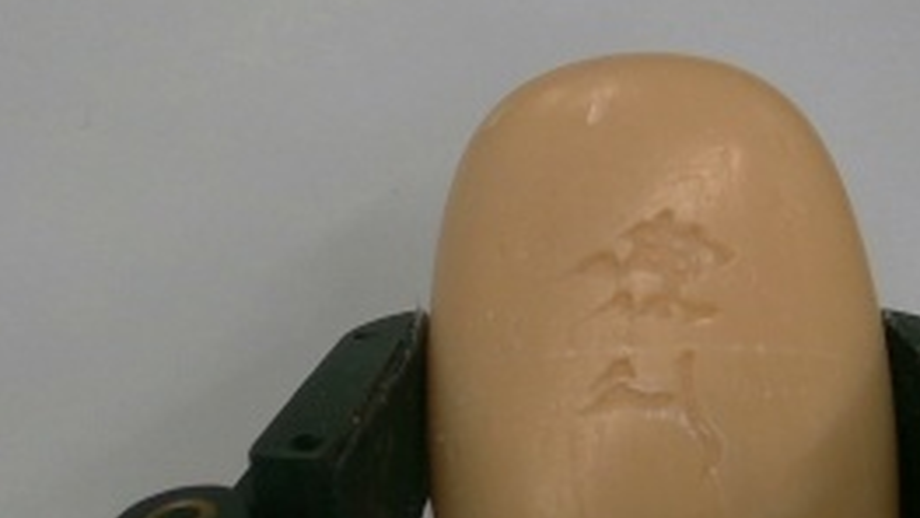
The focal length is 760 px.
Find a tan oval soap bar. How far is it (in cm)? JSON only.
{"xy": [666, 498], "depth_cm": 7.8}
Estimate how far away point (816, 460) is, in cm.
8.0
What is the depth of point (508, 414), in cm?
8.2
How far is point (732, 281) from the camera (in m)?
0.08
